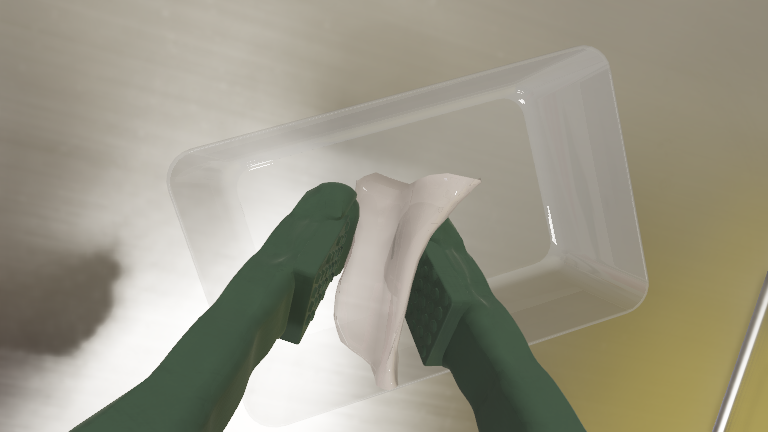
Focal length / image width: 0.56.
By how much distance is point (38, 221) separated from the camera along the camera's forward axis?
0.21 meters

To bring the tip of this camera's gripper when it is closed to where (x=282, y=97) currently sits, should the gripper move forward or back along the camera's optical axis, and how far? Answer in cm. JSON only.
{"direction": "forward", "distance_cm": 7.7}

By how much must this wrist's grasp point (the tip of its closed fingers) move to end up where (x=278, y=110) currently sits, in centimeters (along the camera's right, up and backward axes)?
(-4.7, 5.6, -7.7)

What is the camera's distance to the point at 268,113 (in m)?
0.21

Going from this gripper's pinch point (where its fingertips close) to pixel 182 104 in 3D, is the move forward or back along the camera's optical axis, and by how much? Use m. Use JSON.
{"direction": "forward", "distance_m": 0.072}

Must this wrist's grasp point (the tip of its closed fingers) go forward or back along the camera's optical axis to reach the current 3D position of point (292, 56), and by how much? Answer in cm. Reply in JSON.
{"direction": "forward", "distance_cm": 7.5}

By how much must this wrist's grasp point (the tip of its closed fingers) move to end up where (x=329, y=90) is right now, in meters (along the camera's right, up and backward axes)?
(-0.023, 0.066, -0.079)

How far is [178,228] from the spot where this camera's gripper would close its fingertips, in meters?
0.12

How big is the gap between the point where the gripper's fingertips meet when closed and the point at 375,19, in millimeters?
127

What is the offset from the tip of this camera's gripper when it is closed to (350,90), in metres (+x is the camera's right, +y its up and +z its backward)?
(-0.013, 0.067, -0.081)

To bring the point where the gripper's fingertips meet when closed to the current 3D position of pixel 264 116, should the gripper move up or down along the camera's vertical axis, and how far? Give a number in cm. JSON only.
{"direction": "up", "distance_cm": 5.3}

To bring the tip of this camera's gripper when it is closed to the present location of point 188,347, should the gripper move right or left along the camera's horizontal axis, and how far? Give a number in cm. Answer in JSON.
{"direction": "left", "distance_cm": 2.8}

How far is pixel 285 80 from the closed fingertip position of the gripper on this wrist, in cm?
11.2

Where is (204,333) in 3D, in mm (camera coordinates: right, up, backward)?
(-30, -20, -75)

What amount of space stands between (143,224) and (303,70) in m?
0.11

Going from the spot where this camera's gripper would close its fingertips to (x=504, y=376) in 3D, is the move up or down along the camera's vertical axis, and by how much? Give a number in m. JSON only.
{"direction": "down", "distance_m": 0.026}

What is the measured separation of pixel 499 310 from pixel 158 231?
0.17m

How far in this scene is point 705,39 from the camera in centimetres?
23.7

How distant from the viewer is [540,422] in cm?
7.9

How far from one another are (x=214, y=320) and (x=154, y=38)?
0.575 ft
